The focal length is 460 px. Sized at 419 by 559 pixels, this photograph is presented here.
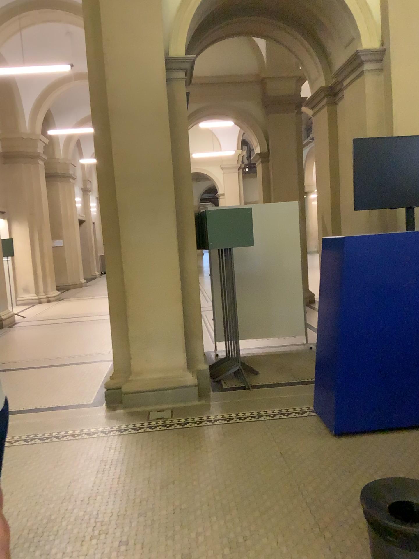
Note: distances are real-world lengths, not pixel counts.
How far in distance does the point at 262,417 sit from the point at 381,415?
950mm

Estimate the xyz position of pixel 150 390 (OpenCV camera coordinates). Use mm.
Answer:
(-565, 1068, 4387)

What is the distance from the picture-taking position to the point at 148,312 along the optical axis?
4.35 metres

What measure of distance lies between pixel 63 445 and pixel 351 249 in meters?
2.61

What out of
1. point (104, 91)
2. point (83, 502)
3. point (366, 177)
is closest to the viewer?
point (83, 502)

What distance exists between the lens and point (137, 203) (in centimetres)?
425

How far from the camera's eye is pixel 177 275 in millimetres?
4445

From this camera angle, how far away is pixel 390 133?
435cm

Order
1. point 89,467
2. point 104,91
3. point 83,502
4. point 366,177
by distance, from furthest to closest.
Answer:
point 104,91
point 366,177
point 89,467
point 83,502

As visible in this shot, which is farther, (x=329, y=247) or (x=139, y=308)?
(x=139, y=308)

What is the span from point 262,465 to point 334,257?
4.93ft

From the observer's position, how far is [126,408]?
4160mm

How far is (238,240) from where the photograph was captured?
4793mm

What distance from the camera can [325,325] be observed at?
3.50 meters

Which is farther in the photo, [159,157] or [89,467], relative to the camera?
[159,157]

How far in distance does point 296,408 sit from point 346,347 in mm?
927

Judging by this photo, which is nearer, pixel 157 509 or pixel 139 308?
pixel 157 509

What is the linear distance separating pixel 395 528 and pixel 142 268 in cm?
307

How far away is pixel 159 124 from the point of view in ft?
13.8

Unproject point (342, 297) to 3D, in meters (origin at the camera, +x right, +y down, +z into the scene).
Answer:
(0.95, 0.14, 3.33)

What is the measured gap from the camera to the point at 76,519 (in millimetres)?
2578

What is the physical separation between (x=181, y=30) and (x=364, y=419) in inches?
145

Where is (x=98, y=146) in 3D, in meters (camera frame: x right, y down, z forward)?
(-1.03, -1.20, 4.25)
